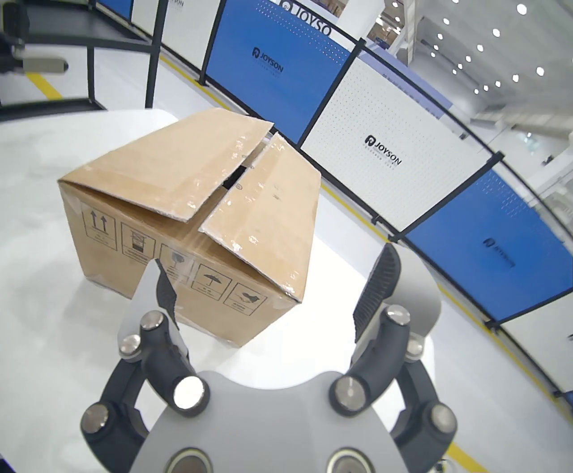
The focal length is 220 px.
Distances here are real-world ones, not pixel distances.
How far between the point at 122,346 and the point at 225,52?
3200 millimetres

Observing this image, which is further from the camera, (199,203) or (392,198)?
(392,198)

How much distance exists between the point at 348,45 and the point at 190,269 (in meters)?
2.48

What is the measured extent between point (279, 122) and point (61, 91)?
6.193 ft

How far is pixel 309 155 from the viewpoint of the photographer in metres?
2.47

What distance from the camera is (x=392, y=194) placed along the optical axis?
7.321ft

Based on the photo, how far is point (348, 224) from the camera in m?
2.03

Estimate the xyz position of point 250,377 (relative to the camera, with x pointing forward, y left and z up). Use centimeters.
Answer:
(29.8, 4.0, -20.0)

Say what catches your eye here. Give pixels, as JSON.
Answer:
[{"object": "box", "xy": [198, 210]}]

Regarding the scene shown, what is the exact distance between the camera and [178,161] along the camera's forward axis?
0.762ft

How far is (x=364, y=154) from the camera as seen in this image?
7.192 ft

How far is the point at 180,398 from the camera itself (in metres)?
0.05

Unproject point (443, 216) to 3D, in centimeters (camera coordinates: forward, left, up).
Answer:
(206.8, -162.2, 16.6)

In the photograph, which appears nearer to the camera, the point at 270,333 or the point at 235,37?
the point at 270,333

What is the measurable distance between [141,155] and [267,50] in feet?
8.80

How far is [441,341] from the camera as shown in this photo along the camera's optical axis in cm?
162.2

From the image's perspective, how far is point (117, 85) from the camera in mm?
1637

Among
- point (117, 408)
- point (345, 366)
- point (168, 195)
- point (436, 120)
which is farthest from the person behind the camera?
point (436, 120)
